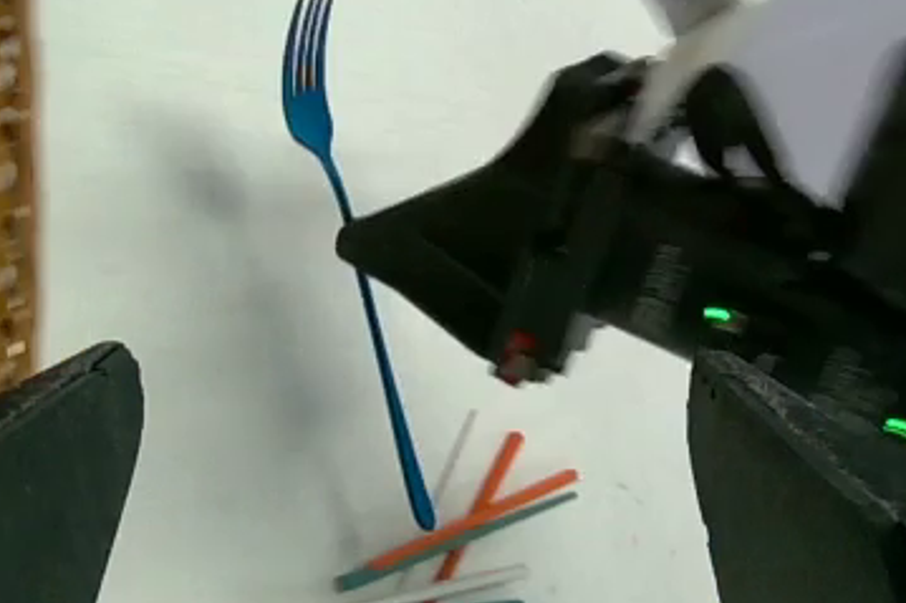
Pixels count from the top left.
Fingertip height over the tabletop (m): 0.225
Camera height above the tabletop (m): 0.323
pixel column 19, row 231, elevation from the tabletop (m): 0.062
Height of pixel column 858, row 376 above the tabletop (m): 0.239
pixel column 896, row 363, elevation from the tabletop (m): 0.249
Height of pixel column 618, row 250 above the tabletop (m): 0.182
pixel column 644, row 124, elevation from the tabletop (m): 0.199
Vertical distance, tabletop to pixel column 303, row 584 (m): 0.000
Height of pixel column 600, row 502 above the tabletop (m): 0.000
